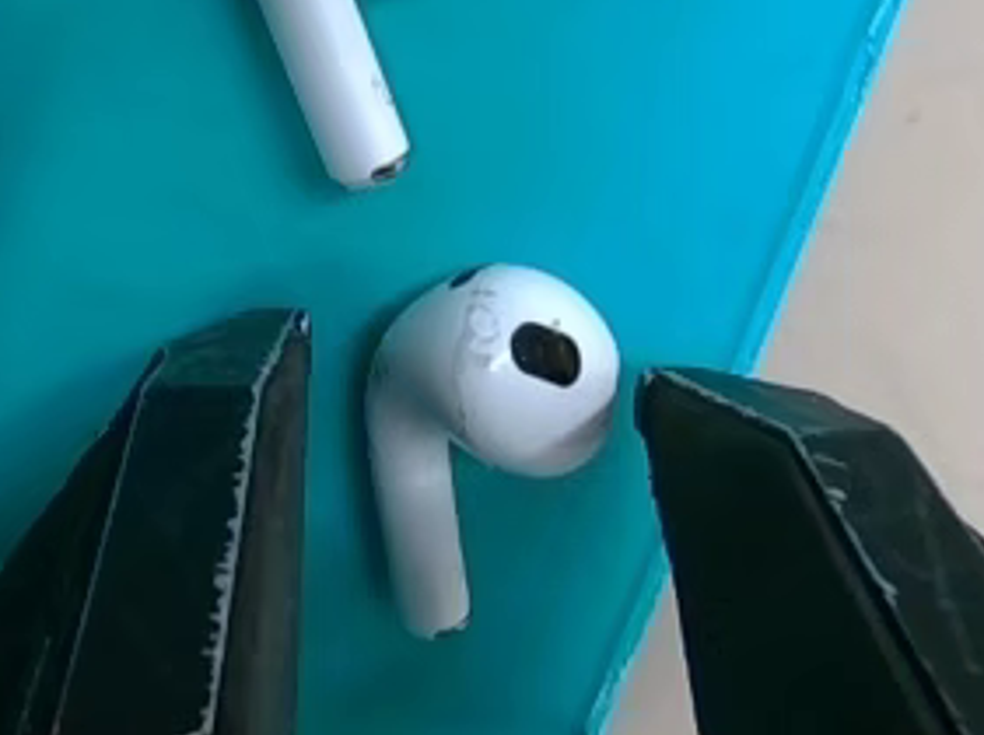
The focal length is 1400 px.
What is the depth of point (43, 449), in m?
0.101
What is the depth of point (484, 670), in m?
0.114
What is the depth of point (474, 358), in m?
0.095
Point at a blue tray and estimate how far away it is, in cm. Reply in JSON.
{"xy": [26, 145], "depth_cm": 9.4}
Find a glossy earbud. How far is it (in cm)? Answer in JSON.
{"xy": [502, 369], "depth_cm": 9.5}
